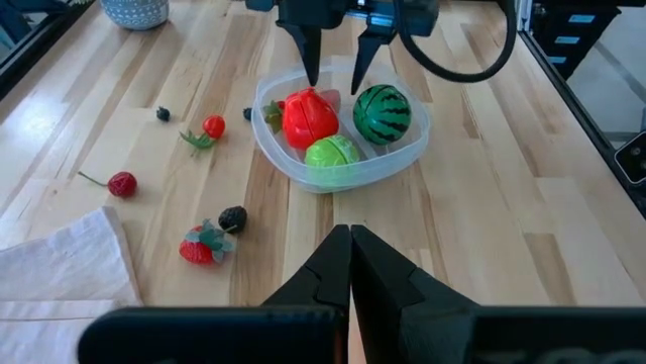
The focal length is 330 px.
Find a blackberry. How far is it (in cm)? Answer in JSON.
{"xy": [232, 217], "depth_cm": 29.4}
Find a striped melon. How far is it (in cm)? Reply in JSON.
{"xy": [382, 107], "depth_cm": 32.1}
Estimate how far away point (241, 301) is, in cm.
26.5
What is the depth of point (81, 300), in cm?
25.4
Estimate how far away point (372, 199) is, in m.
0.331
